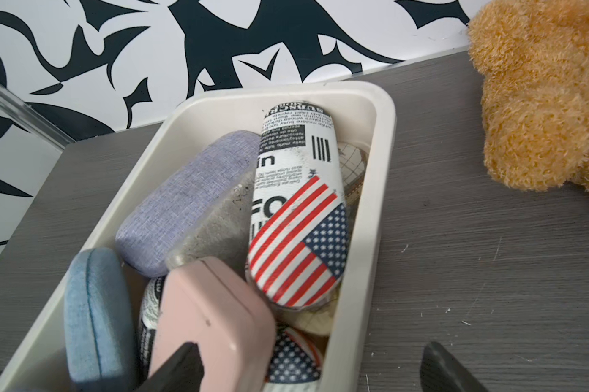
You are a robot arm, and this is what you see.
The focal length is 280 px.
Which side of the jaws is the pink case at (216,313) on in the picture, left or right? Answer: left
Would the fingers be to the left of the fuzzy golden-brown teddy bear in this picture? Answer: Yes.
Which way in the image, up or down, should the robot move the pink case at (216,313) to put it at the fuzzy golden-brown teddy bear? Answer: up
